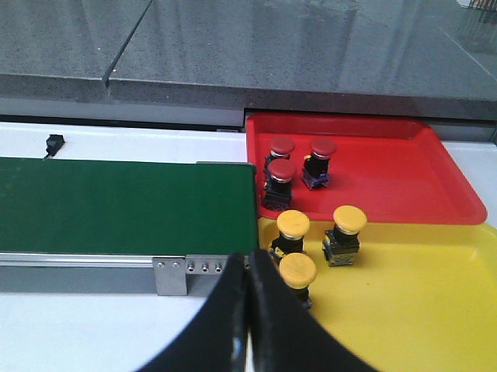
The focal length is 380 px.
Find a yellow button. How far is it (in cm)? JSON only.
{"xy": [297, 267], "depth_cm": 38.2}
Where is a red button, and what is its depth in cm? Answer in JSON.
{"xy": [282, 168], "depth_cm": 49.5}
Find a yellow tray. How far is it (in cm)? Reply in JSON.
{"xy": [413, 308], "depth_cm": 43.8}
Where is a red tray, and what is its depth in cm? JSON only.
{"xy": [392, 170], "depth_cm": 62.2}
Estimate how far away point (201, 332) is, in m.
0.073
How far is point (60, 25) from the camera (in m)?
0.749
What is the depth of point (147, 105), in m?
0.646
